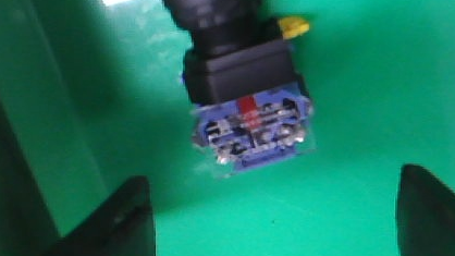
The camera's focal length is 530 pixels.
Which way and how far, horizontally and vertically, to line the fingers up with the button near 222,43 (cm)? You point straight at the button near 222,43 after moving 1.7 cm left and 2.5 cm up.
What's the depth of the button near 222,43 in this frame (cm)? The button near 222,43 sits 15.0 cm from the camera.
